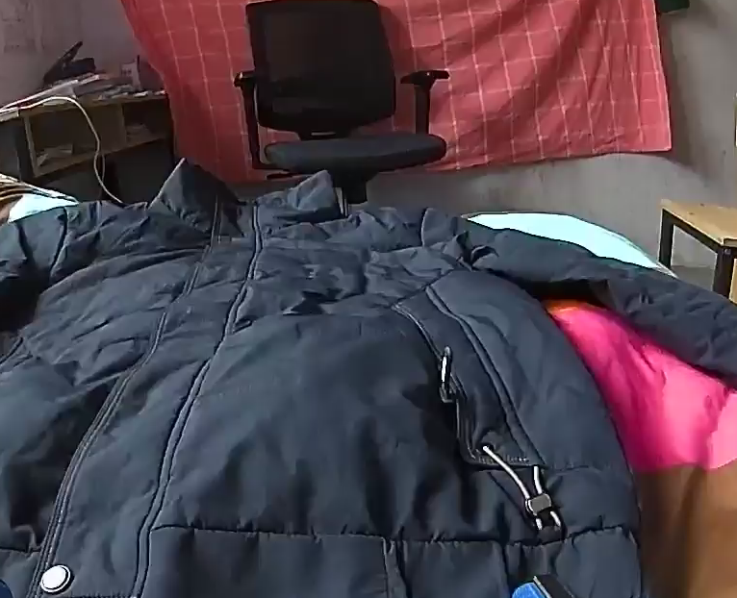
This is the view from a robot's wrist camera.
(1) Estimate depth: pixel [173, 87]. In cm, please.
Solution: It's 189.7 centimeters away.
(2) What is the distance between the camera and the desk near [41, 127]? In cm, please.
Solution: Close to 107.9 centimeters.
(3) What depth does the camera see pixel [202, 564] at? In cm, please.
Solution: About 19.8 centimeters from the camera.
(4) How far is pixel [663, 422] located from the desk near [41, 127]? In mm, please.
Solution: Roughly 1220 millimeters.
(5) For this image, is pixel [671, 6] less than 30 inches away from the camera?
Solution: No.
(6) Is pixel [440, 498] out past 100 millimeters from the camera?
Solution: Yes.
